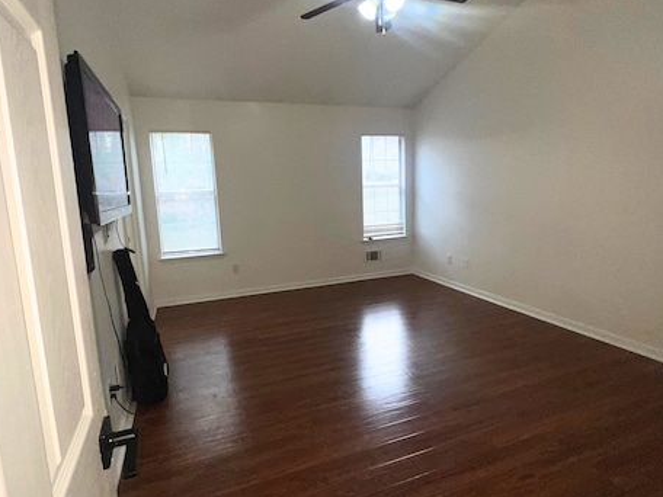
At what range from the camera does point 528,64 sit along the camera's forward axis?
373cm

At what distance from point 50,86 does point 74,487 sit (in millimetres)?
718

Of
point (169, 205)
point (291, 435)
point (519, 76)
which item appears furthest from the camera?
point (169, 205)

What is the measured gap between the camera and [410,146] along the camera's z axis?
5.57 metres

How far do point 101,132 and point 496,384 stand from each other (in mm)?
2848

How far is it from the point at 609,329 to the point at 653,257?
70 centimetres

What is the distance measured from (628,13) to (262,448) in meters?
3.92

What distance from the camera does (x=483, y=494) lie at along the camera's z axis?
1.78 m

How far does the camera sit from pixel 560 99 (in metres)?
3.48

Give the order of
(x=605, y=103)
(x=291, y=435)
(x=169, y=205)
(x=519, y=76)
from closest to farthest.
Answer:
(x=291, y=435) → (x=605, y=103) → (x=519, y=76) → (x=169, y=205)

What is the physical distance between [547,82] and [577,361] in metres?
2.46

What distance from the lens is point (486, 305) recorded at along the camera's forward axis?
14.2ft

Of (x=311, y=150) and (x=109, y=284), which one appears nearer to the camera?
(x=109, y=284)

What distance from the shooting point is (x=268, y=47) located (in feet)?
12.3

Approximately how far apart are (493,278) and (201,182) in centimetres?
359

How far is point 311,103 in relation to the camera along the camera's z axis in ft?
16.2

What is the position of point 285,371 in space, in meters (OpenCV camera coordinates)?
(-0.35, 0.94, 2.97)

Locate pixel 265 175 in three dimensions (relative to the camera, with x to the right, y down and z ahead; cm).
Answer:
(-83, -92, 484)

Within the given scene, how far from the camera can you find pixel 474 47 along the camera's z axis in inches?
168

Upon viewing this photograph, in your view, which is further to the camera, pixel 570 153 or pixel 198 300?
pixel 198 300

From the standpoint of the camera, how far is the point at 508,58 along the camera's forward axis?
3924 millimetres

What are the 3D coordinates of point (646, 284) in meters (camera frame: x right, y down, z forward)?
(2.42, 0.27, 3.02)

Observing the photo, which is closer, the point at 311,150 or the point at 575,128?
the point at 575,128
